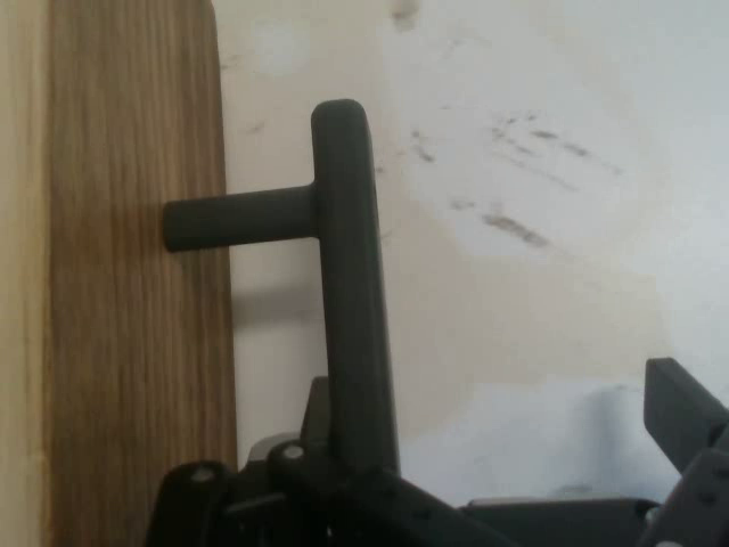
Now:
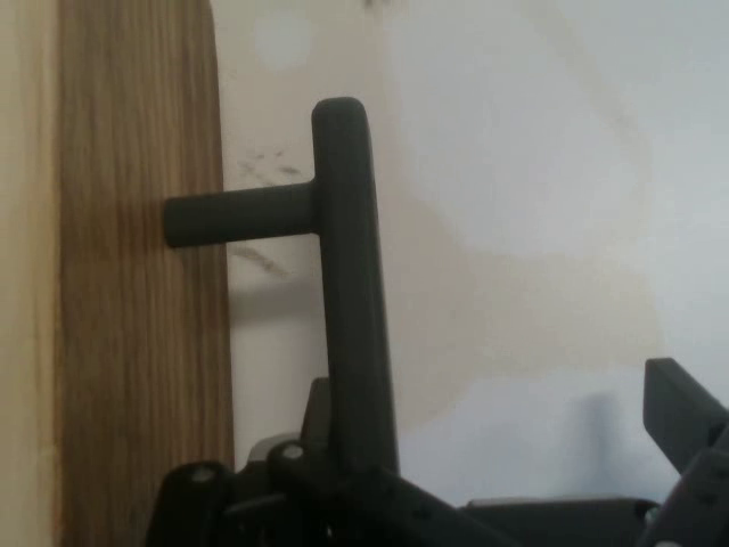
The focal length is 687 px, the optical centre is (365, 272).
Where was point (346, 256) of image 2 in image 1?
moved
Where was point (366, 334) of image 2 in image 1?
moved
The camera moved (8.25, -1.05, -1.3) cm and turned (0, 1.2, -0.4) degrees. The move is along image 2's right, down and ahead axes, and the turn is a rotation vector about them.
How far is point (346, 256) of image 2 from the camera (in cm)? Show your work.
In image 1: it moved, so can't triangulate
Depth by eye ≈ 15.5 cm
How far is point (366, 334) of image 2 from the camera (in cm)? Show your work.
In image 1: it moved, so can't triangulate
Depth by eye ≈ 15.0 cm
